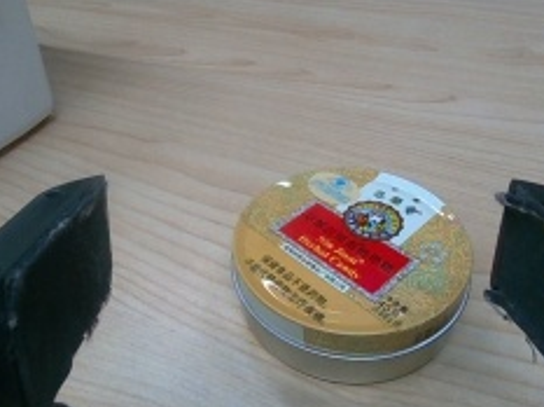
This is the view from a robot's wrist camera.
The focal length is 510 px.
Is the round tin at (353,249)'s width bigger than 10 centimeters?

No

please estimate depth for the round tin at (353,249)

5.9 inches

